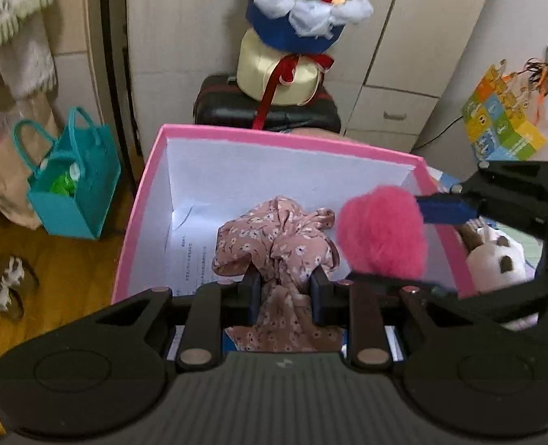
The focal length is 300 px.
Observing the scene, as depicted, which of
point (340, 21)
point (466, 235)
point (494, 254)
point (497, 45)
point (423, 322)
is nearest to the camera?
point (423, 322)

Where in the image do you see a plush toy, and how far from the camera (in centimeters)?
(494, 256), 24.1 centimeters

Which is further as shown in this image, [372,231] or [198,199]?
[198,199]

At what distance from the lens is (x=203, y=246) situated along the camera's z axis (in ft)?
0.857

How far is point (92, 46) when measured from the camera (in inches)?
27.15

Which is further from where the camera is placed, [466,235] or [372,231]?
[466,235]

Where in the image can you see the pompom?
(380, 232)

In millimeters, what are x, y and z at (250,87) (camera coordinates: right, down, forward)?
(-53, -297, 620)

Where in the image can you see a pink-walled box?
(146, 192)

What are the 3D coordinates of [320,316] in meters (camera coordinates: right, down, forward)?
(0.016, 0.034, 0.104)

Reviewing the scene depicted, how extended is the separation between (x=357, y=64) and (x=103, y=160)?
792mm

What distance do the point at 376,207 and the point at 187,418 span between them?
123mm

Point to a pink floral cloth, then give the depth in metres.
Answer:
[279, 248], 0.132 metres

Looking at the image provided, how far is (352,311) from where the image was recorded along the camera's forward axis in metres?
0.084

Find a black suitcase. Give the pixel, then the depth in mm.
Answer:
(306, 116), 667 mm

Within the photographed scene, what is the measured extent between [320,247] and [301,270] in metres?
0.016

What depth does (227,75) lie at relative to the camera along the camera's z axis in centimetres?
71.0

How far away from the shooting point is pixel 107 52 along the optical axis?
1.471 ft

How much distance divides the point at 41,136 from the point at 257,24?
0.699 metres

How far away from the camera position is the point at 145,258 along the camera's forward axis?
170mm

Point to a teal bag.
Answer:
(73, 192)

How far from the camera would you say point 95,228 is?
724 mm

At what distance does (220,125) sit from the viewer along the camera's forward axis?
25.88 inches
